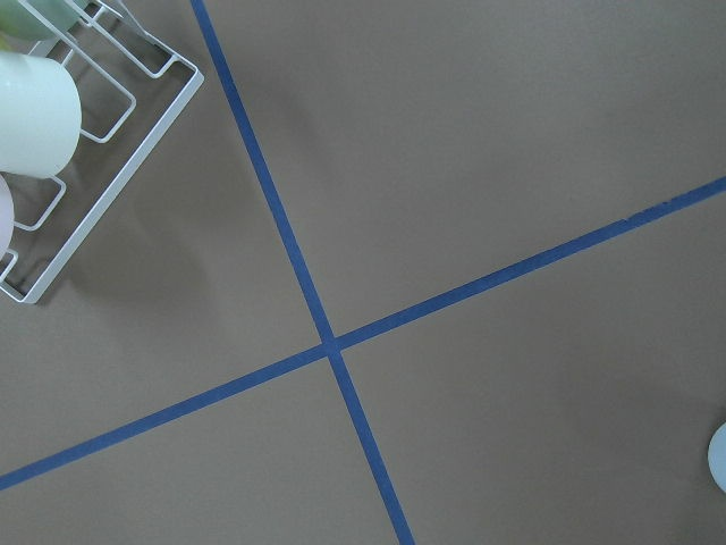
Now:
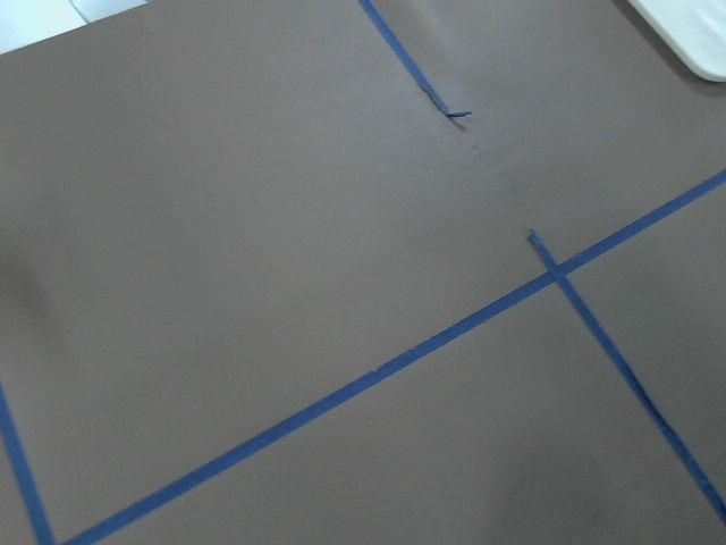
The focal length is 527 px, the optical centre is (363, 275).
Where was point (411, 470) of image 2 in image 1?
[655, 315]
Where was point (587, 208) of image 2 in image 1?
out of view
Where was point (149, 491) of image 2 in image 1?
[410, 303]
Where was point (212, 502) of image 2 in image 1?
[465, 319]
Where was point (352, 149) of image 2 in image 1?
out of view
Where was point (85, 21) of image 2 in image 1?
out of view
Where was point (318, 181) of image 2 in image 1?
[578, 19]
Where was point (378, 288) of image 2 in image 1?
[636, 138]
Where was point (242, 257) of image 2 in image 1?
[497, 96]
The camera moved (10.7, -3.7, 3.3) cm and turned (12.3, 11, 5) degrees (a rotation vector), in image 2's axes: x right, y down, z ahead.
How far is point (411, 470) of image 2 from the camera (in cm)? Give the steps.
In image 1: (655, 315)
Lens distortion: small
Corrected for the turn = (655, 315) rotated by (-12.3, -11, -5) degrees = (548, 404)
Shift in x = 548 - 411 = 137 px
Pixels from centre = 548 - 363 = 185 px
Depth = (focal length · move right - pixels from centre · move ahead) / shift = (527 · 10.7 - 185 · 3.3) / 137 = (5638.9 - 610.5) / 137 = 5028.4 / 137 = 36.7 cm
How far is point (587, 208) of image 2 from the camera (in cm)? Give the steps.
In image 1: out of view, so can't triangulate
Estimated depth ≈ 44.6 cm
